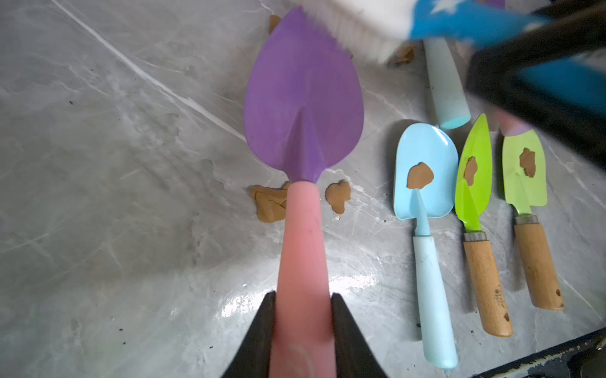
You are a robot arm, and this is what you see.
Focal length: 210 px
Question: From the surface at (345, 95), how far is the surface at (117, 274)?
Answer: 191 millimeters.

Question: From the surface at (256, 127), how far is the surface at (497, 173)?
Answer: 280 millimeters.

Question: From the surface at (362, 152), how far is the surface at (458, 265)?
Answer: 155 millimeters.

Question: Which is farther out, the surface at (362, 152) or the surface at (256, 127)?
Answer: The surface at (362, 152).

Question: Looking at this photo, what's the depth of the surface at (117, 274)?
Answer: 150 millimeters.

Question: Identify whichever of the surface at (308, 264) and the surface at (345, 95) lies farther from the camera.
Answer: The surface at (345, 95).

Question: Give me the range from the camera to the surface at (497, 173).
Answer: 244 millimeters.

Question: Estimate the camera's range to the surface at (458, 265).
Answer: 226 millimeters.

